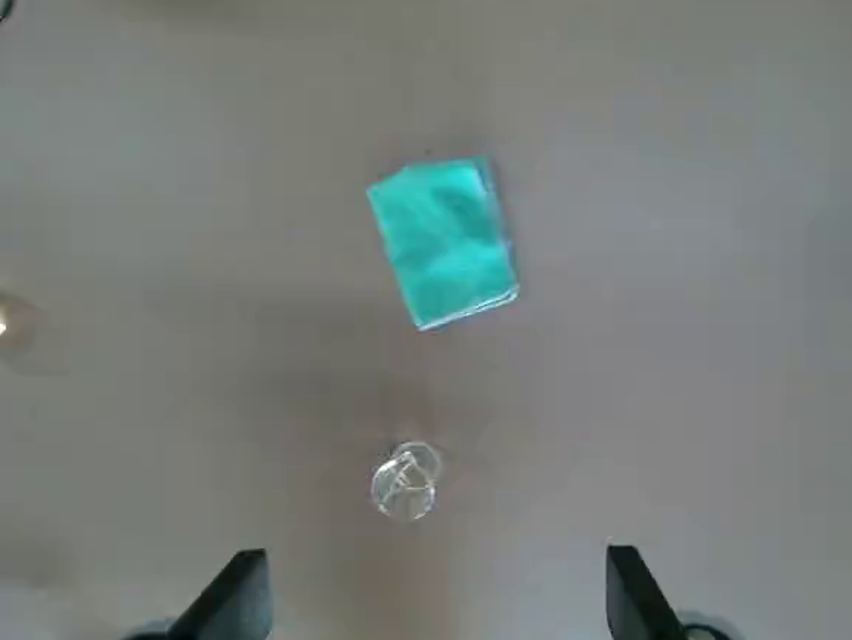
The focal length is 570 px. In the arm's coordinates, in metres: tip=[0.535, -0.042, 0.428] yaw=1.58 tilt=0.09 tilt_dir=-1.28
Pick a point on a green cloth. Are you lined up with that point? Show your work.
Green cloth: at (437, 213)
Where the gripper would land: (503, 345)
Error right in the picture ≈ -0.061 m
Error up in the picture ≈ 0.129 m
Picture right, in the arm's axes = (cos(yaw), sin(yaw)) = (cos(1.58), sin(1.58)) = (-0.009, 1.000)
Picture up, in the arm's axes = (-sin(yaw), cos(yaw)) = (-1.000, -0.009)
Move = error right × picture right + error up × picture up = -0.061 × (-0.009, 1.000) + 0.129 × (-1.000, -0.009) = (-0.128, -0.062) m
Goal = tip + move = (0.535, -0.042) + (-0.128, -0.062) = (0.407, -0.104) m
Length of the move = √((-0.128)² + (-0.062)²) = 0.142 m
Lined up (within 0.02 m)? 0.142 ≥ 0.02, so no
